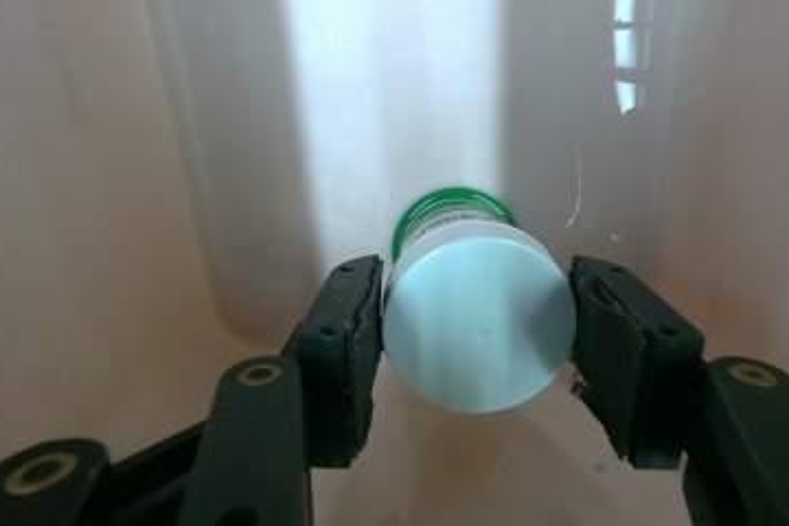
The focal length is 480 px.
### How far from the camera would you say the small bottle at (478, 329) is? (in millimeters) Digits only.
85

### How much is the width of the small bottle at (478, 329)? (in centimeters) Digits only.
3.3

